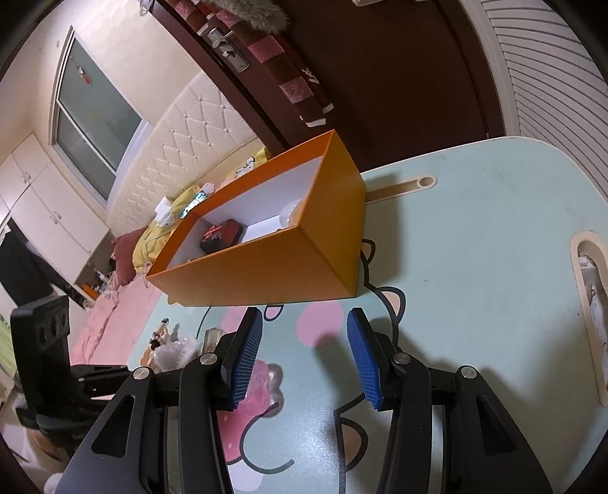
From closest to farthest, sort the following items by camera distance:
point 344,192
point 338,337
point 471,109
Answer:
1. point 338,337
2. point 344,192
3. point 471,109

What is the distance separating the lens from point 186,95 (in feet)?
2.086

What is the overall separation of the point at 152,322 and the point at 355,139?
73.2 cm

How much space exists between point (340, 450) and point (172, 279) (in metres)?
0.208

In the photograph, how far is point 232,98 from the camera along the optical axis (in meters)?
0.622

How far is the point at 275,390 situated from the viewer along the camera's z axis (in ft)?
0.435

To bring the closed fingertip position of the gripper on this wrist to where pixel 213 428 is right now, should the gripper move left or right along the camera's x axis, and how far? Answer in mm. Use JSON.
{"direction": "left", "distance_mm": 26}

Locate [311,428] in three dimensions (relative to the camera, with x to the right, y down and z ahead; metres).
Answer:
(0.005, 0.095, 0.103)

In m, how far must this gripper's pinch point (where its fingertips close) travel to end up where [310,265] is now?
0.031

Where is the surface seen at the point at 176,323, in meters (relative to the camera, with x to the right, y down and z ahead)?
(-0.167, 0.091, 0.267)

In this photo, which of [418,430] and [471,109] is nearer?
[418,430]

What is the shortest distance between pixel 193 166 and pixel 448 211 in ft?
3.375

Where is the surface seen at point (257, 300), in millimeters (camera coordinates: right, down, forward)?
(-38, 39, 191)

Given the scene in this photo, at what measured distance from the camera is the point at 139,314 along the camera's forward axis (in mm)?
664

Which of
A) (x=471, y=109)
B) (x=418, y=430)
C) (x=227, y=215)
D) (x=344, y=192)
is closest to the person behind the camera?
(x=418, y=430)

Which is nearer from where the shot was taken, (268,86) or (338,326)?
(338,326)

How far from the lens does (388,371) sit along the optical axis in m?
0.069

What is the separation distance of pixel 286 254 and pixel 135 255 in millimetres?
1303

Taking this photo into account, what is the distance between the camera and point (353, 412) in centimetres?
9.8

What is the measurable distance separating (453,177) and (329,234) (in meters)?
0.128

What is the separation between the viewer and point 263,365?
151 mm

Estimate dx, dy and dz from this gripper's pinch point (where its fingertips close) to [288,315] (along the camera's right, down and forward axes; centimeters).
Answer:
(-1.1, 0.9, 4.1)

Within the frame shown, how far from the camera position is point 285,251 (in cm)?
12.9

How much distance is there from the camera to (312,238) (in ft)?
0.395

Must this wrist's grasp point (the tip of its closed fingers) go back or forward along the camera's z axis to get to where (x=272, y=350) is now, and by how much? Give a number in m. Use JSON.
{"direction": "forward", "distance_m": 0.028}

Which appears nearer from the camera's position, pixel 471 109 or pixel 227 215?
pixel 227 215

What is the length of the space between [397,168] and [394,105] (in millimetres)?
510
